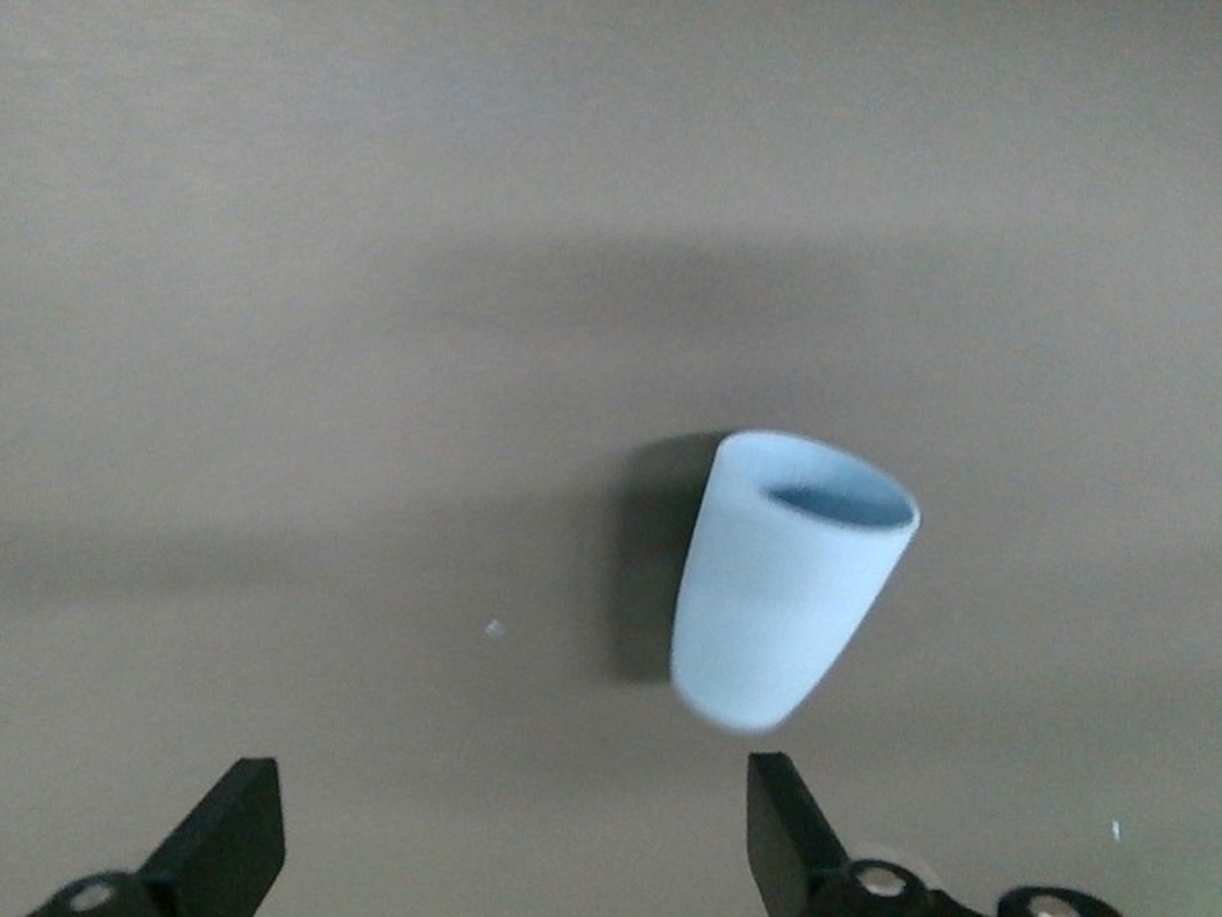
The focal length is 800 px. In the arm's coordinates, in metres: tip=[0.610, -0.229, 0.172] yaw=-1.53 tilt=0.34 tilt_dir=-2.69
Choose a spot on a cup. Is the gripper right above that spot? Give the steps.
Cup: at (806, 527)
Where the gripper would land: (479, 489)
Gap right in the image ≈ 0.113 m
Gap up in the image ≈ 0.001 m
Image right, in the arm's axes = (cos(yaw), sin(yaw)) = (cos(-1.53), sin(-1.53)) = (0.041, -0.999)
Image up, in the arm's axes = (-sin(yaw), cos(yaw)) = (0.999, 0.041)
Move = gap right · image right + gap up · image up = 0.113 · (0.041, -0.999) + 0.001 · (0.999, 0.041) = (0.006, -0.113) m
Target = tip + move = (0.610, -0.229) + (0.006, -0.113) = (0.616, -0.342) m
Distance to move = √(0.006² + (-0.113)²) = 0.113 m
Lined up (within 0.02 m)? 0.113 ≥ 0.02, so no
